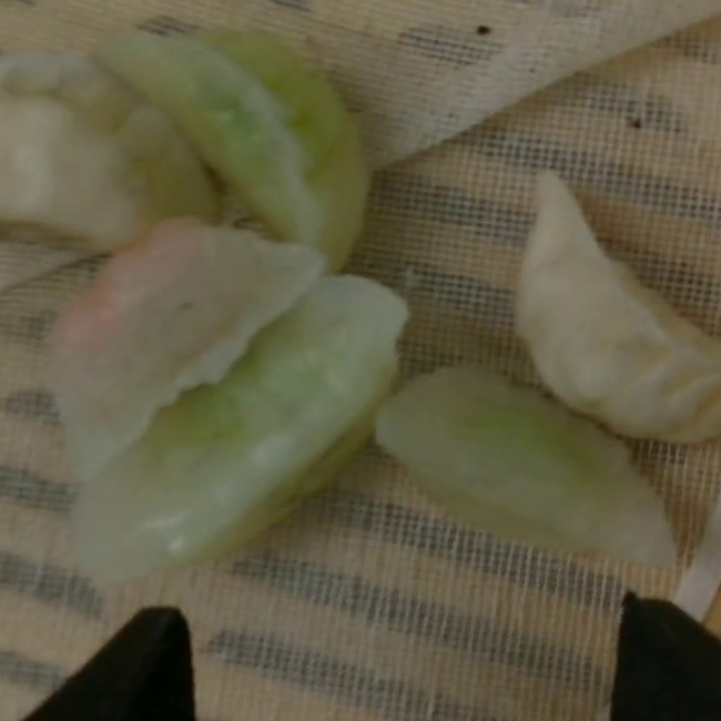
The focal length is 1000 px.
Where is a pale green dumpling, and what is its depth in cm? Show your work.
Pixel: (525, 469)
Opposite edges: (504, 536), (562, 408)
Size in pixels = √((562 − 504)² + (536 − 408)²) = 141 px
Physical size ≈ 2.4 cm
Distance = focal length × physical size ÷ size in pixels = 1000 × 2.4 ÷ 141 = 17.0 cm
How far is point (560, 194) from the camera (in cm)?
17.2
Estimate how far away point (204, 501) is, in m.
0.16
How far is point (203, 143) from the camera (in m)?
0.16
